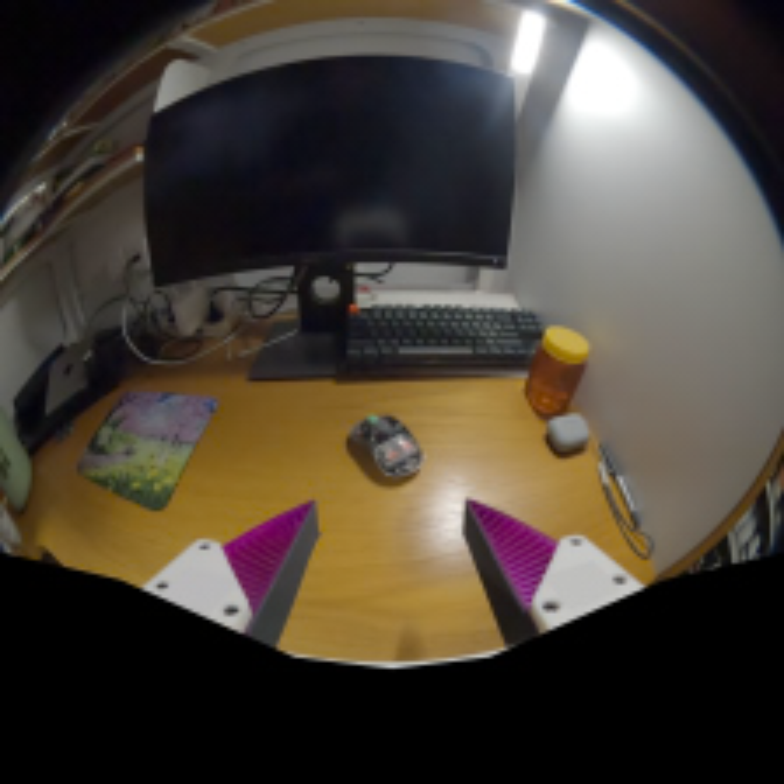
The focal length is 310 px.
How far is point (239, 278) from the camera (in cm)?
61.3
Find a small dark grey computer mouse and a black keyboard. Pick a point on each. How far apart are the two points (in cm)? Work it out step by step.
Small dark grey computer mouse: pixel (386, 446), depth ≈ 34.4 cm
Black keyboard: pixel (383, 337), depth ≈ 47.5 cm
Gap across the image ≈ 14.6 cm
Depth gap = 47.5 - 34.4 = 13.1 cm
Straight-line distance = √(gap across the image² + depth gap²) = √(14.6² + 13.1²) = 19.6 cm
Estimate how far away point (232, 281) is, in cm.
59.8
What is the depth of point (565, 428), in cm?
37.1
